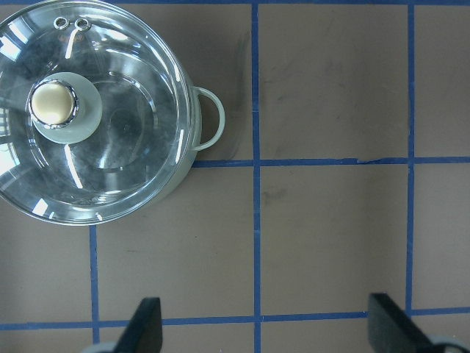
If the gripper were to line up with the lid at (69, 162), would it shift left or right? Left
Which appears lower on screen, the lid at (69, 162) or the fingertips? The fingertips
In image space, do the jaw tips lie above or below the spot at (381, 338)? Above
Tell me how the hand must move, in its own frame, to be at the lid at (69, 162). Left by 22.4 centimetres, up by 5.1 centimetres, forward by 27.5 centimetres
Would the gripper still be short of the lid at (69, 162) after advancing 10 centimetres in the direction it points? Yes
